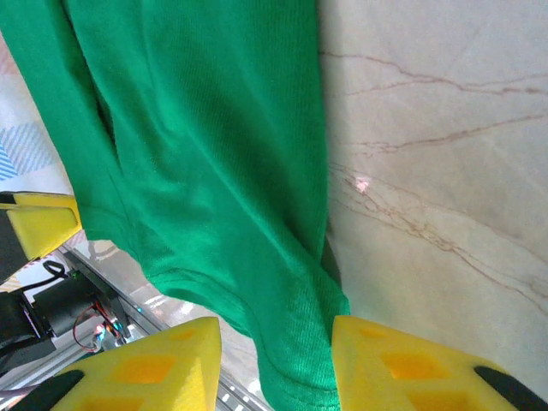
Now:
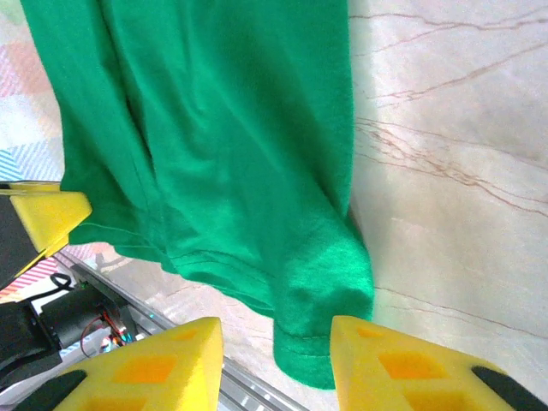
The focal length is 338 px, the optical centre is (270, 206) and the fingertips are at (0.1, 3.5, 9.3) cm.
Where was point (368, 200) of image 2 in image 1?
[342, 245]
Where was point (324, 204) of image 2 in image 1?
[297, 247]
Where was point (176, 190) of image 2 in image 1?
[149, 210]
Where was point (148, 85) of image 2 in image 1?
[113, 99]
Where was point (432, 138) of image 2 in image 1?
[407, 196]
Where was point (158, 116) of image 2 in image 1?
[126, 131]
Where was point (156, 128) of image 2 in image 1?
[124, 145]
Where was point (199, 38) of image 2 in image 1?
[159, 62]
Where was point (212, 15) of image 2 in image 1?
[170, 39]
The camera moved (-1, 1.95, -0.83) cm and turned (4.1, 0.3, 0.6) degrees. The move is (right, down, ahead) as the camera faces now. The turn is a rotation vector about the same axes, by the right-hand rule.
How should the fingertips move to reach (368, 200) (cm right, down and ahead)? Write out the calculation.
In image 1: (342, 245)
Lens distortion: small
Without the rotation = (342, 245) rotated by (-4.1, -0.3, -0.6) degrees = (341, 269)
Parallax in y = 269 - 200 = 69 px
Pixels from centre = 269 - 206 = 63 px
Depth = (focal length · move down - pixels from centre · move ahead) / parallax = (338 · 1.95 - 63 · (-0.83)) / 69 = (659.1 - (-52.29)) / 69 = 711.39 / 69 = 10.3 cm
Right of the camera = (x - centre x) · depth / focal length = (368 - 270) · 10.3 / 338 = 3.0 cm
Down from the camera = (y - centre y) · depth / focal length = (200 - 206) · 10.3 / 338 = -0.2 cm
Offset = (right, down, depth) - fingertips = (3.0, -0.2, 10.3) - (0.1, 3.5, 9.3) = (2.9, -3.7, 1.0) cm
If I closed now, would that point be between the fingertips? no
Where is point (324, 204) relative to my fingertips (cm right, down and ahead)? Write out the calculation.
In image 1: (297, 247)
Lens distortion: small
Without the rotation = (297, 247) rotated by (-4.1, -0.3, -0.6) degrees = (296, 271)
Parallax in y = 271 - 204 = 67 px
Pixels from centre = 271 - 206 = 65 px
Depth = (focal length · move down - pixels from centre · move ahead) / parallax = (338 · 1.95 - 65 · (-0.83)) / 67 = (659.1 - (-53.95)) / 67 = 713.05 / 67 = 10.6 cm
Right of the camera = (x - centre x) · depth / focal length = (324 - 270) · 10.6 / 338 = 1.7 cm
Down from the camera = (y - centre y) · depth / focal length = (204 - 206) · 10.6 / 338 = -0.1 cm
Offset = (right, down, depth) - fingertips = (1.7, -0.1, 10.6) - (0.1, 3.5, 9.3) = (1.6, -3.6, 1.3) cm
If I closed now, would that point be between the fingertips? no
